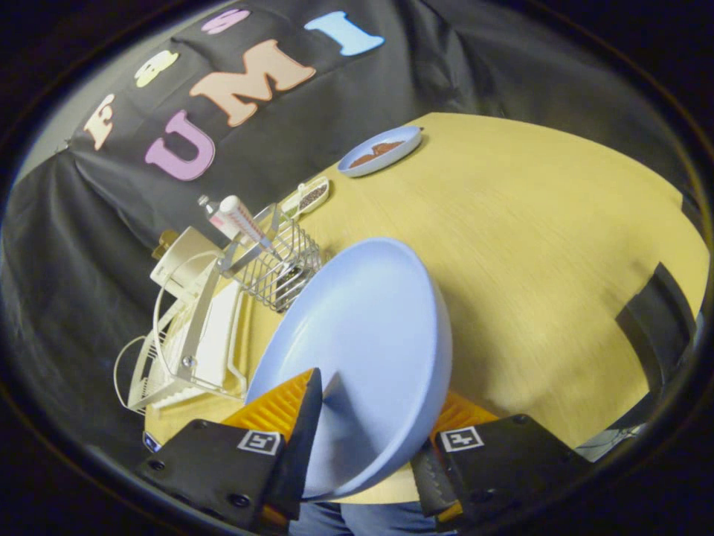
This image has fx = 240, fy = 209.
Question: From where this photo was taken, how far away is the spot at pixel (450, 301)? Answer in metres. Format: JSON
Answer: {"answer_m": 0.172}

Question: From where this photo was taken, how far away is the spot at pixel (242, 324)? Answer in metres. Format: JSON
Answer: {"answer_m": 0.332}

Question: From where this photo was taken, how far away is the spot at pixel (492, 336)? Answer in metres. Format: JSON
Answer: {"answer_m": 0.135}

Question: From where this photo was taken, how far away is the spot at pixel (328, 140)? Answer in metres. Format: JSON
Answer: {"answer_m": 0.738}

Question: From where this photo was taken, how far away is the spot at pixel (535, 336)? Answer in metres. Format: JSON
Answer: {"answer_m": 0.116}

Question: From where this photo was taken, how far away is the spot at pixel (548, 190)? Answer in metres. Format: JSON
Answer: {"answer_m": 0.179}

